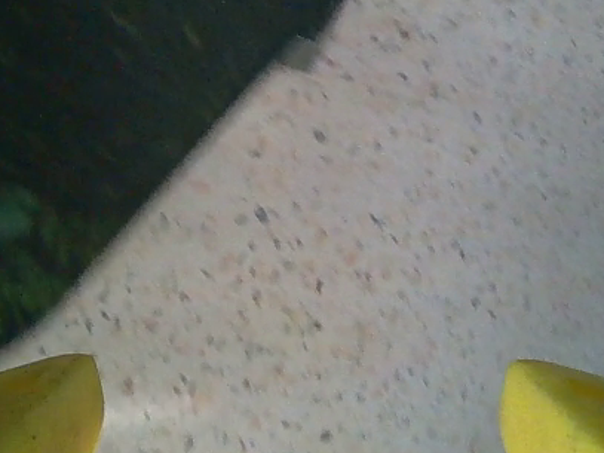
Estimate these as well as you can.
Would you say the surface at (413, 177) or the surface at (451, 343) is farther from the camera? the surface at (451, 343)
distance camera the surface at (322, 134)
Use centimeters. 15.4 centimetres
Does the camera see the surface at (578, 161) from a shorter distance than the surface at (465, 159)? no
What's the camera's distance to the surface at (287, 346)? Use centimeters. 16.3 centimetres
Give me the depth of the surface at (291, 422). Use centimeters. 17.0 centimetres
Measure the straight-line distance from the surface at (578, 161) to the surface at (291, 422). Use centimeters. 15.0 centimetres
